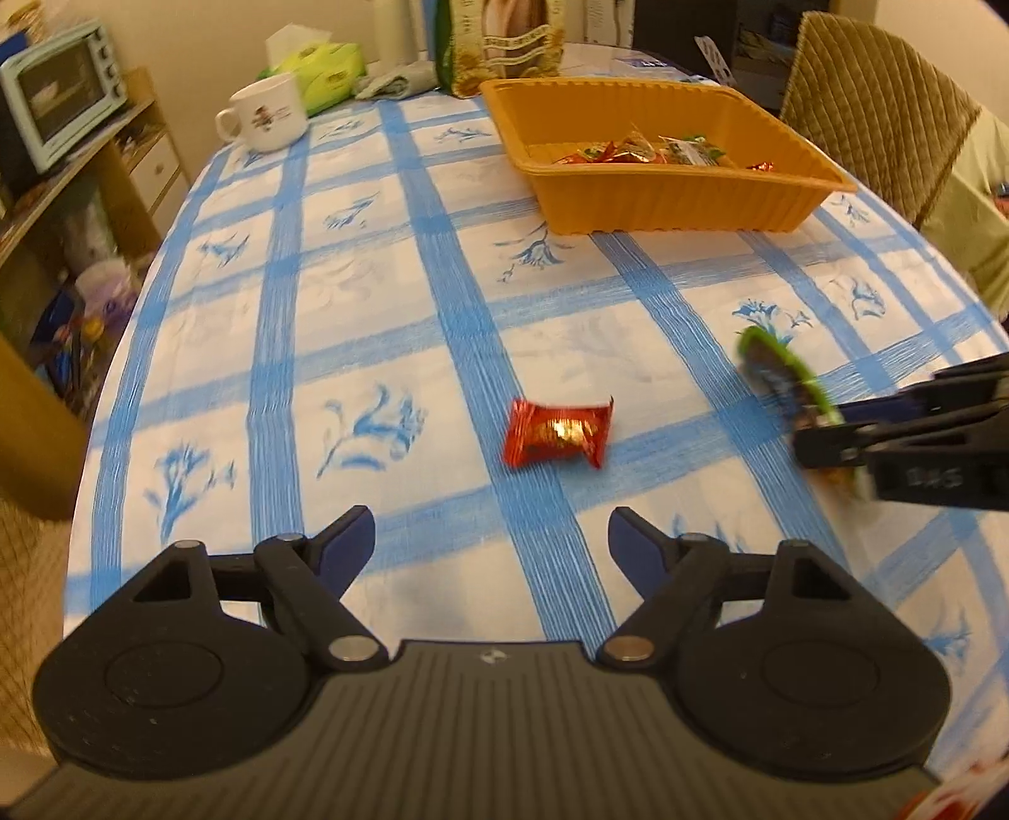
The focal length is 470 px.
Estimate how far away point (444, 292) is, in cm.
28.4
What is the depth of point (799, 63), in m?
0.65
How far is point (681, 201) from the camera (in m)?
0.28
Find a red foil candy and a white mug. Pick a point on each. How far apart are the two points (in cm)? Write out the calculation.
Red foil candy: pixel (541, 434), depth: about 20.4 cm
White mug: pixel (268, 109), depth: about 41.7 cm
Difference in the image plane: about 44.2 cm
Depth difference = 41.7 - 20.4 = 21.3 cm
Straight-line distance = sqrt(difference in the image plane^2 + depth difference^2) = sqrt(44.2^2 + 21.3^2) = 49.1 cm
